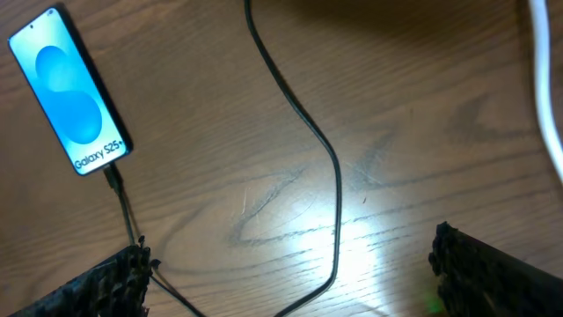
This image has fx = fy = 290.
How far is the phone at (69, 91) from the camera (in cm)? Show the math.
Real size: about 15.6 cm
Edges: (33, 20), (107, 163)
Size in the image = sqrt((107 - 33)^2 + (163 - 20)^2) = 161 px
Depth = focal length * real size / size in the image = 290 * 15.6 / 161 = 28.1 cm
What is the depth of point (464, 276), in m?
0.078
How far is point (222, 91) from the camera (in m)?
0.268
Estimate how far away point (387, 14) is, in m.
0.232
